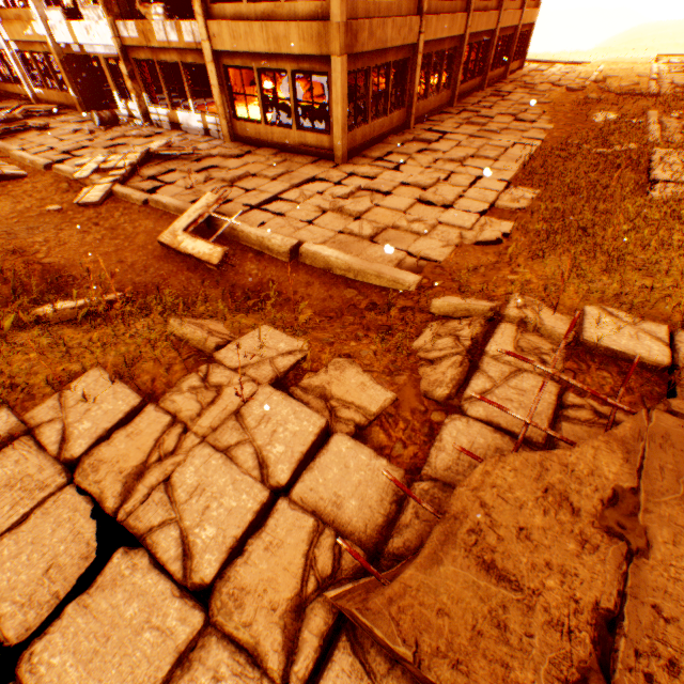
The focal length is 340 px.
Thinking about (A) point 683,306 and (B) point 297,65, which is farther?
(B) point 297,65

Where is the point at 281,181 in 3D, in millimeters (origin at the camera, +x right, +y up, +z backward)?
(-1755, 4674, -9938)

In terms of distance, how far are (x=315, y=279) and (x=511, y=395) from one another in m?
4.27

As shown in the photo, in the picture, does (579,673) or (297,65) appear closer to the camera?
(579,673)

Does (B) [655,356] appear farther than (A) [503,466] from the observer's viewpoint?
Yes

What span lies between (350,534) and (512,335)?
296 cm

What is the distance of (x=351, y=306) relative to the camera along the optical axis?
233 inches

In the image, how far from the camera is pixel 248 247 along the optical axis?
7.50 metres

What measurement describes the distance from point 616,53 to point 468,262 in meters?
77.3

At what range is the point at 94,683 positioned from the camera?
6.51 feet

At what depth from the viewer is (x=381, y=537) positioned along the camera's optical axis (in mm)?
2670

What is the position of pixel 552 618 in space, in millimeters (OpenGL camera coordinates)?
(1109, -1459, -1807)

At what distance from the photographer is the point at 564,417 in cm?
338

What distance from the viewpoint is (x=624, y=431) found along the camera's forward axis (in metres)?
2.55

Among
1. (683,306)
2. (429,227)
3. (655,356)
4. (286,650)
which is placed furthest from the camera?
(429,227)

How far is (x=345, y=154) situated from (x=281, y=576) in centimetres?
1151

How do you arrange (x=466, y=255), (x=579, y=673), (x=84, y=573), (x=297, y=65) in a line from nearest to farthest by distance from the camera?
(x=579, y=673) < (x=84, y=573) < (x=466, y=255) < (x=297, y=65)

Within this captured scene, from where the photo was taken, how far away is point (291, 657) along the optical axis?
6.84 ft

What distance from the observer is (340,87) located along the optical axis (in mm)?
9609

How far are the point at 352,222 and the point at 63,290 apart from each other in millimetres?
5858

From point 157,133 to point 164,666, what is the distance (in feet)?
56.0

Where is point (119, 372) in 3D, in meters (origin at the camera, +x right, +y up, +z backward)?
(-2.52, -0.34, -3.87)

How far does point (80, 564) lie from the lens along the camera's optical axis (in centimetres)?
245
